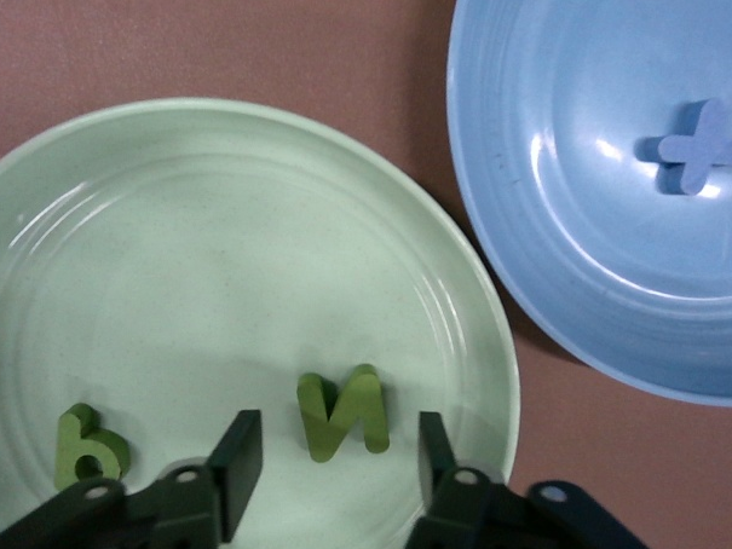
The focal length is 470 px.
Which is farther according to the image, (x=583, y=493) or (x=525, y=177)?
(x=525, y=177)

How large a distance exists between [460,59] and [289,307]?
0.315 feet

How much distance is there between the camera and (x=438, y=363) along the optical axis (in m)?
0.17

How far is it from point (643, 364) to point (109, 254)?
181 millimetres

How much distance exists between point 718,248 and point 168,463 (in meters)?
0.21

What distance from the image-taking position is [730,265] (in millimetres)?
160

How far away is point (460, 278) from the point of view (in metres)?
0.15

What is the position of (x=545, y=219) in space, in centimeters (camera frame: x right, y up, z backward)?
(5.9, 1.8, -15.5)

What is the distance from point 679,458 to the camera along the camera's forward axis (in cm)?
18.0

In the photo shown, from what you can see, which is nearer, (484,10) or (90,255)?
(484,10)

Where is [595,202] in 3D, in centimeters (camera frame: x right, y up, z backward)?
(7.7, 2.4, -15.5)

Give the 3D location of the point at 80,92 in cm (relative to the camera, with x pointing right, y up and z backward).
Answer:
(-9.6, 6.1, -15.7)

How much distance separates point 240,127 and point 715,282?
16.6cm

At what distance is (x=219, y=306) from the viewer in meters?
0.17

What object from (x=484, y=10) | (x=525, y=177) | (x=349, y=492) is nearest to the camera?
(x=484, y=10)

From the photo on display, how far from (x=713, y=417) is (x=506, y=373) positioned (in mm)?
97

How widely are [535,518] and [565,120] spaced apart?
11.8cm

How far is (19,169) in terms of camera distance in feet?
0.45

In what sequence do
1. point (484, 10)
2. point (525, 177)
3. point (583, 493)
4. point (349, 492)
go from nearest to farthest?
point (583, 493)
point (484, 10)
point (525, 177)
point (349, 492)

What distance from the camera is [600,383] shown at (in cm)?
17.4

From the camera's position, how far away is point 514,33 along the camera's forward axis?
141mm

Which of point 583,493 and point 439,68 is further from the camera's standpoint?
point 439,68

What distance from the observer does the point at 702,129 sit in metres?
0.15
